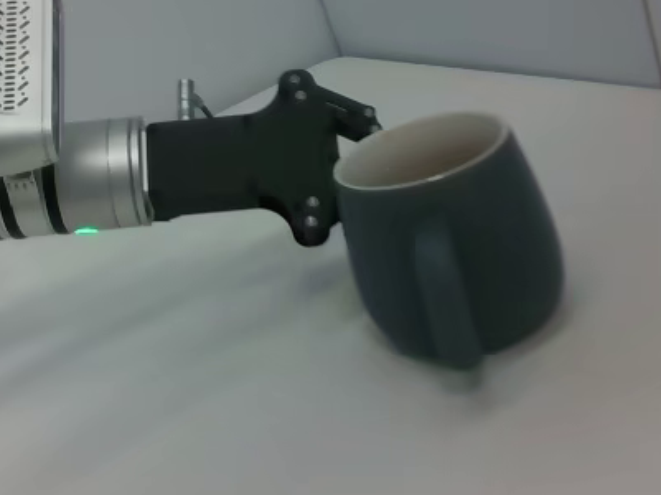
Side to side, the width of the grey cup @ (452, 236) is about 8.8 cm.
